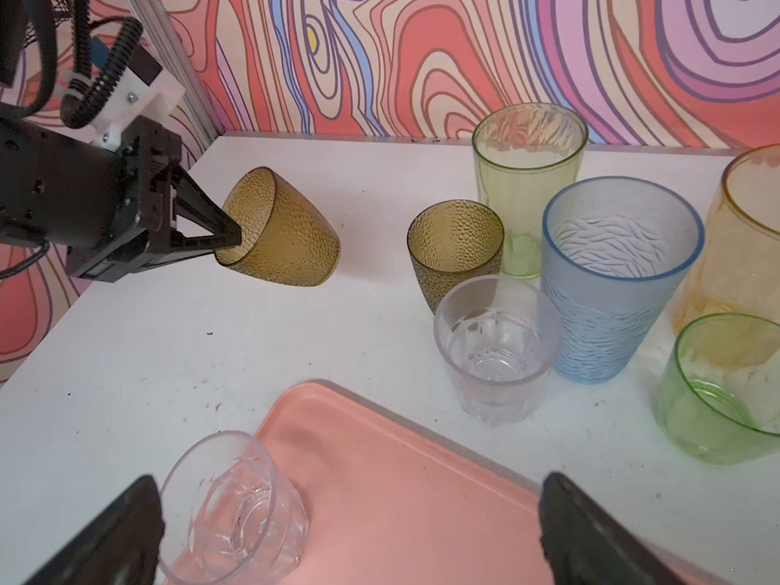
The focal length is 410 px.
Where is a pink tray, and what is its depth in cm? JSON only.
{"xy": [421, 552], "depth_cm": 28.7}
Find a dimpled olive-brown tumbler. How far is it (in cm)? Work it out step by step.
Position in the image: (288, 251)
Endpoints: (224, 210), (339, 248)
Apparent size = √((339 - 224)² + (248 - 210)²) = 121 px
True size ≈ 9.4 cm
Depth = focal length × true size / apparent size = 410 × 9.4 / 121 = 31.9 cm
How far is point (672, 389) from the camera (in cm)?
25.7
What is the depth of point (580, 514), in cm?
7.8
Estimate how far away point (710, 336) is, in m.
0.27
